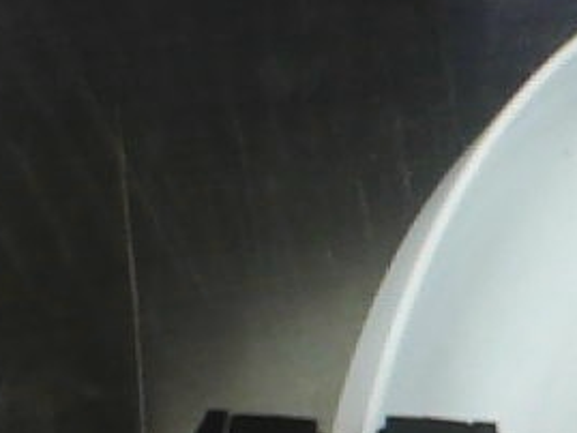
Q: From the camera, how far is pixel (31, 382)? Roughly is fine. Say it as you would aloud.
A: twenty centimetres
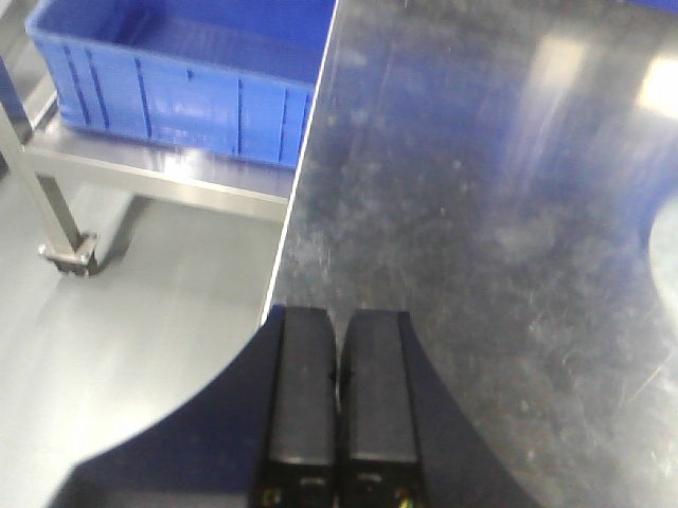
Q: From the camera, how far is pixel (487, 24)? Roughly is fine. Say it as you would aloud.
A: forty-two centimetres
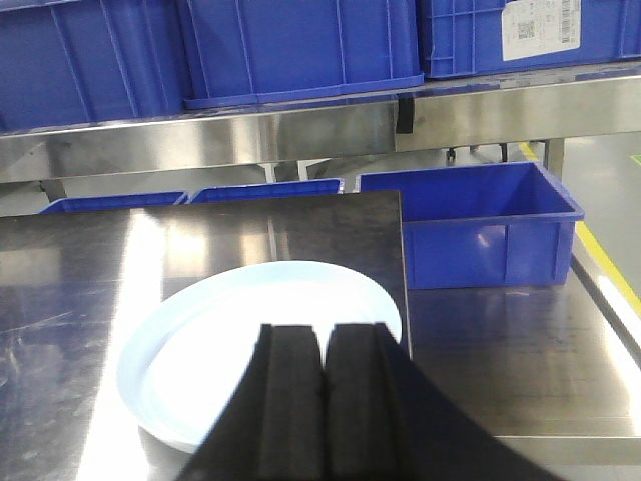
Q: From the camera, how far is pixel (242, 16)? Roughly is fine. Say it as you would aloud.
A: seventy-one centimetres
